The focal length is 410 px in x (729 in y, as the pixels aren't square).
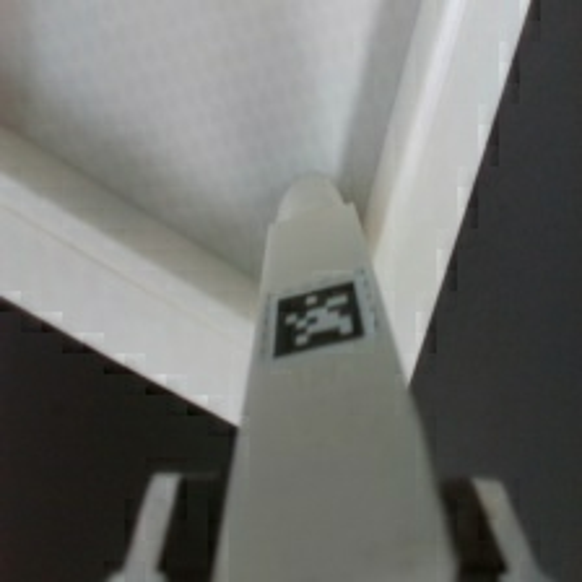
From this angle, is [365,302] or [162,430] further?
[162,430]

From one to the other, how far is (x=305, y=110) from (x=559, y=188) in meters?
0.113

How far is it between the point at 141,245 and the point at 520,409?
18.0 cm

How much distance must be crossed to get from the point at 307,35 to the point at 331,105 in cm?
1.8

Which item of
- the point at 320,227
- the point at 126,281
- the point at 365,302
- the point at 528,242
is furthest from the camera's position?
the point at 528,242

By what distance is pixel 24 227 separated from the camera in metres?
0.147

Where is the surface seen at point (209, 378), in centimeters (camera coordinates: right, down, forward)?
(-3.4, 2.0, 16.1)

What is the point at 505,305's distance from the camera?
190mm

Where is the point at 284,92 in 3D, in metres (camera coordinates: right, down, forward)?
(-0.004, -0.044, 0.165)

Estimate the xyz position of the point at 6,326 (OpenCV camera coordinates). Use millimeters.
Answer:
(-131, 10, 186)

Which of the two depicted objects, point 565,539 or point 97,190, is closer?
point 97,190

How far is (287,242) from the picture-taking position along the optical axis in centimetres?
12.1

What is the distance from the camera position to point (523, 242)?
0.183m

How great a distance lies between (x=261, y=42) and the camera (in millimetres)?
161

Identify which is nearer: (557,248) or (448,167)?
(448,167)

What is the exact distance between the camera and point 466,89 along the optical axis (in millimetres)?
139

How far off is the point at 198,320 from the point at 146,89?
0.056m

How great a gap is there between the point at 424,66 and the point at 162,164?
104 millimetres

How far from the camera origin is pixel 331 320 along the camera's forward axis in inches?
3.49

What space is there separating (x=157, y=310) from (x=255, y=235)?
4.5 centimetres

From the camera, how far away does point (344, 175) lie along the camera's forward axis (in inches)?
6.76

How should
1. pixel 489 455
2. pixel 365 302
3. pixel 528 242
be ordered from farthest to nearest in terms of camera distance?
pixel 489 455
pixel 528 242
pixel 365 302

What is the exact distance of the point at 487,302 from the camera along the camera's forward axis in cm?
18.9
